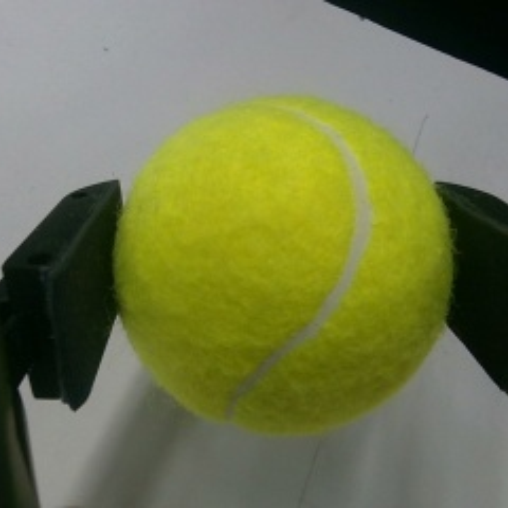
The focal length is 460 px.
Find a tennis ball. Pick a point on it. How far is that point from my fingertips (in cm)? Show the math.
Where the fingertips would meet: at (265, 234), depth ≈ 10.8 cm
Tennis ball: at (284, 238), depth ≈ 7.3 cm
Ahead = object depth - fingertip depth = 7.3 - 10.8 = -3.5 cm
Right of the fingertips ≈ 0.2 cm
Down from the fingertips ≈ 0.2 cm
Total distance = sqrt(ahead^2 + right^2 + down^2) = sqrt((-3.5)^2 + 0.2^2 + 0.2^2) = 3.5 cm
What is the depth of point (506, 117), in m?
0.245
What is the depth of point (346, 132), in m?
0.084
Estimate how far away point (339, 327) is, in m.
0.075
